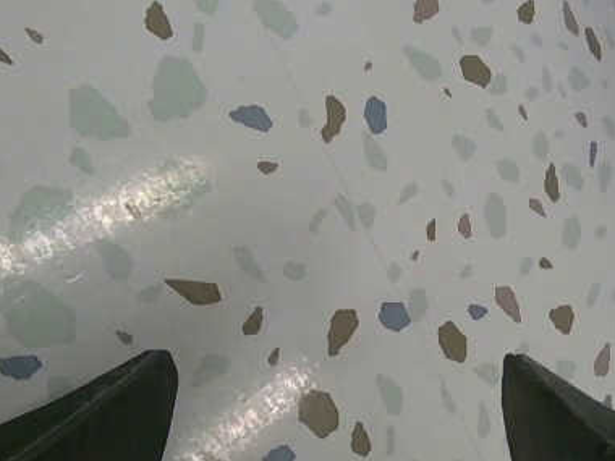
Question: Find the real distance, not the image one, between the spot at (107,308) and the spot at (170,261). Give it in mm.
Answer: 24 millimetres

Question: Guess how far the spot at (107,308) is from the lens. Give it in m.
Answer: 0.188 metres

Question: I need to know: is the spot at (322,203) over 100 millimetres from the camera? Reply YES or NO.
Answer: YES

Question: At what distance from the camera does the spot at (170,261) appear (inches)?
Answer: 7.9 inches

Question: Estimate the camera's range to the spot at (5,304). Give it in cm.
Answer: 17.5 centimetres

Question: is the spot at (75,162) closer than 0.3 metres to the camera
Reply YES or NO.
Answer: YES

